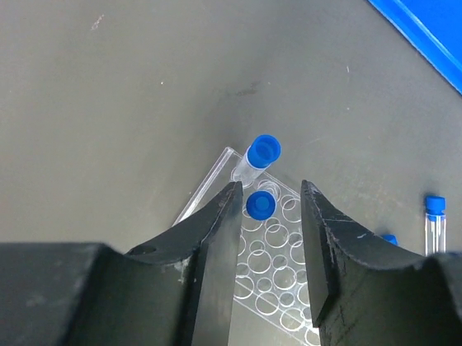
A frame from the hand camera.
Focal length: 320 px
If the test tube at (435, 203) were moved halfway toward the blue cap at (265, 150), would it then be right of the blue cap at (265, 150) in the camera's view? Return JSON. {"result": "yes"}
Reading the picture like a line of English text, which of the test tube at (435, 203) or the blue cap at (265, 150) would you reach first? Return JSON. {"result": "the blue cap"}
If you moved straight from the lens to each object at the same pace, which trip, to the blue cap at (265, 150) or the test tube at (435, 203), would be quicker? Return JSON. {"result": "the blue cap"}
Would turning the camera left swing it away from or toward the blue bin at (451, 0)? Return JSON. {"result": "away from"}
